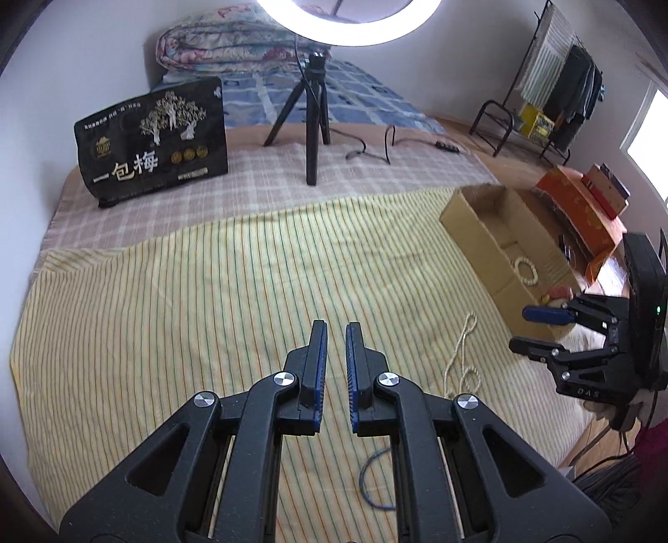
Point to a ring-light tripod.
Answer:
[312,126]

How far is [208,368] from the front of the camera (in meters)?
0.196

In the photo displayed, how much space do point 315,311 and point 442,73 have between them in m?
2.010

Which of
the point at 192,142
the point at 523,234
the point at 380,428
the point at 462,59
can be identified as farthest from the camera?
the point at 462,59

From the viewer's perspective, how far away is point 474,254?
31.7 centimetres

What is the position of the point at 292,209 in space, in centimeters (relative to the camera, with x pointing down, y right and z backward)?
(-7.0, -5.5, -32.1)

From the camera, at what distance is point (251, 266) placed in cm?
26.6

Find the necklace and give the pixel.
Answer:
(461, 354)

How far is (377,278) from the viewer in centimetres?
28.9

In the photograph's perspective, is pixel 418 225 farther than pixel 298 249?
Yes

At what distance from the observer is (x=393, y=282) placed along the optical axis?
0.291 metres

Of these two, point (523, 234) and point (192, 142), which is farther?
point (523, 234)

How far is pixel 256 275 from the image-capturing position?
0.854ft

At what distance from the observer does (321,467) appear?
0.167m

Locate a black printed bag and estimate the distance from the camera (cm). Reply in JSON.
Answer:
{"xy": [155, 143], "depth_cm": 26.0}

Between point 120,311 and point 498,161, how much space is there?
2060mm

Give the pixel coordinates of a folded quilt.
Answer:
(234, 42)

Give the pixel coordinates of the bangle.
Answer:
(364, 480)

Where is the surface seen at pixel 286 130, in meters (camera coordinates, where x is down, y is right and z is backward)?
(-0.261, -0.095, -0.453)

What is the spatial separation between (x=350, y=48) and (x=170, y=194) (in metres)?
1.506

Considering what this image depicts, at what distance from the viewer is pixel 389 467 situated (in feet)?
0.570

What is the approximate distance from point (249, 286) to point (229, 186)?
6.65 inches
